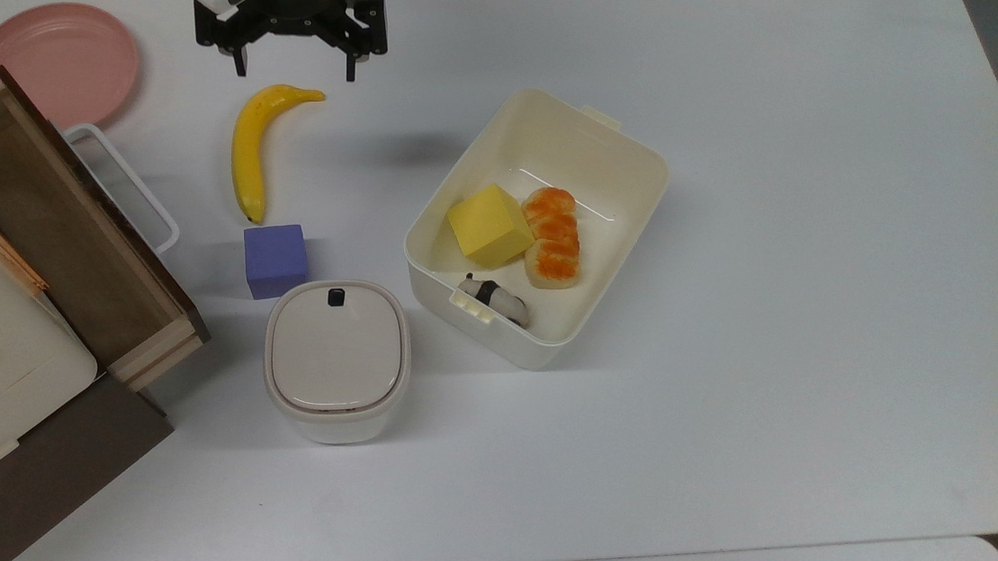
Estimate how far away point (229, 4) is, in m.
0.501
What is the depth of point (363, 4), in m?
0.610
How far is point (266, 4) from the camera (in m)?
0.561
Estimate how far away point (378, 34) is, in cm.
63.2
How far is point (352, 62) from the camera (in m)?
0.668
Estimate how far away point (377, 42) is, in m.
0.641
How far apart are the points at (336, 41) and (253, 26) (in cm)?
6.5
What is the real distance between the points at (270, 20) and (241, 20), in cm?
4.0
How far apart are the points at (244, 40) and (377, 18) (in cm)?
10.7
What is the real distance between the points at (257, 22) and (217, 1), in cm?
12.2
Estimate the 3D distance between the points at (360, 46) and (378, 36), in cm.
2.5
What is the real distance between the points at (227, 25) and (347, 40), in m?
0.098
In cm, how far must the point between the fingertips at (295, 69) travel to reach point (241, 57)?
4.8
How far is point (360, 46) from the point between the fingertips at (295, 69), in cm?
7.2
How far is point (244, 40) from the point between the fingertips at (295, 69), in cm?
7.3
